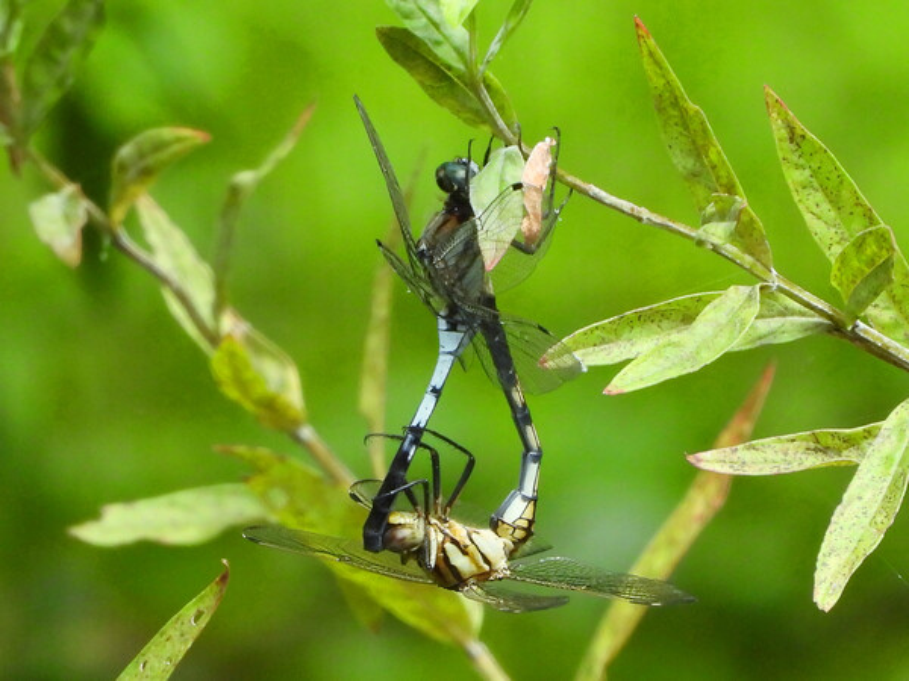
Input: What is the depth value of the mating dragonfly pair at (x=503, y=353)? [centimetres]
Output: 29.1 centimetres
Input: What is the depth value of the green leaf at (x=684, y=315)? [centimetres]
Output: 26.3 centimetres
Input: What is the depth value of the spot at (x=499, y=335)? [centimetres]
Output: 29.1 centimetres
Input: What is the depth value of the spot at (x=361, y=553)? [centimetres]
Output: 31.0 centimetres
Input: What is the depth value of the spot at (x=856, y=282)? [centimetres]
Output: 25.3 centimetres
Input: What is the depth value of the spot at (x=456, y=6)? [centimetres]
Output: 24.8 centimetres
